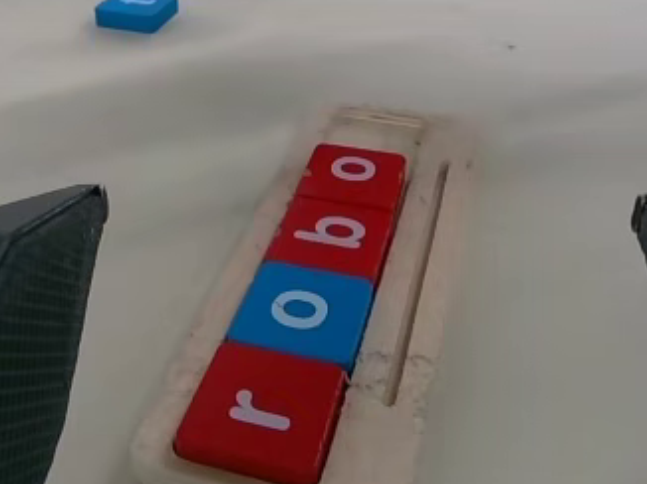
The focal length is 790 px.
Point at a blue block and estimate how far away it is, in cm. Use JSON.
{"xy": [302, 312], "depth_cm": 20.0}
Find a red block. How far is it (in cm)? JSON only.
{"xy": [262, 413], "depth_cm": 17.3}
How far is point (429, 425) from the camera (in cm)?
18.7
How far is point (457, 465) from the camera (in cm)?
17.7
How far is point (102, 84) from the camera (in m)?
0.330
